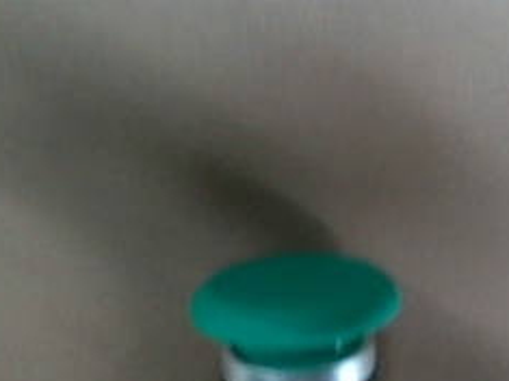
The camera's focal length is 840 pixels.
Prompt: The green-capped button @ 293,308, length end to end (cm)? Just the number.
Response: 3.7

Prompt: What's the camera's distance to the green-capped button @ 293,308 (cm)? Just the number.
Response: 15.1

